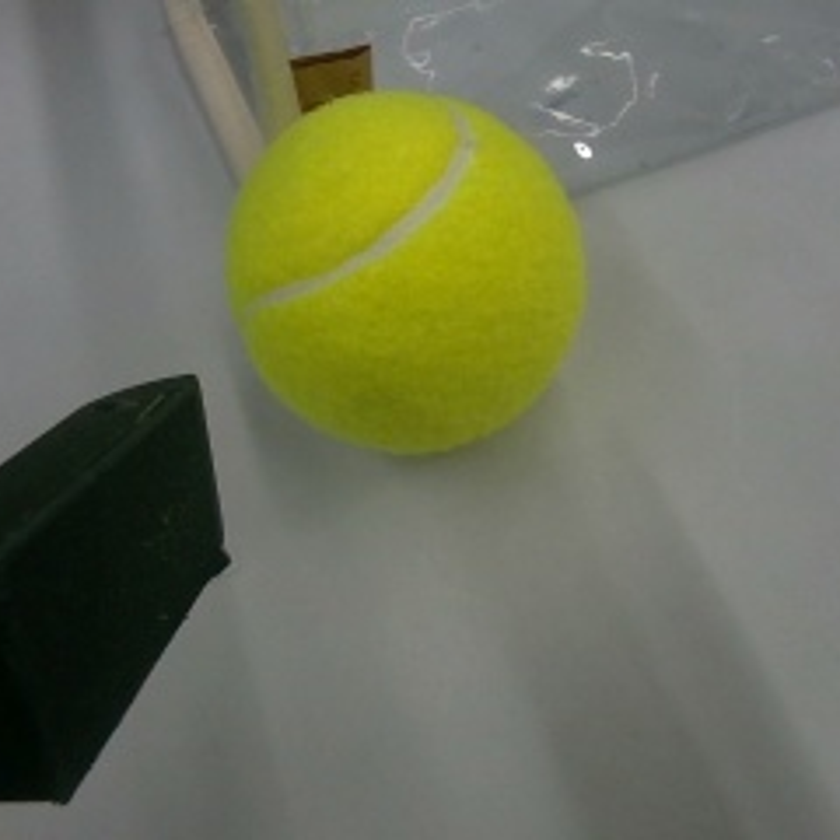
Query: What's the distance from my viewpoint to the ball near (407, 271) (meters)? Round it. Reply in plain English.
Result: In camera coordinates, the ball near (407, 271) has a depth of 0.12m.
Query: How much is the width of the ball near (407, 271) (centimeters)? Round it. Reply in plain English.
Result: Side to side, the width of the ball near (407, 271) is about 6cm.
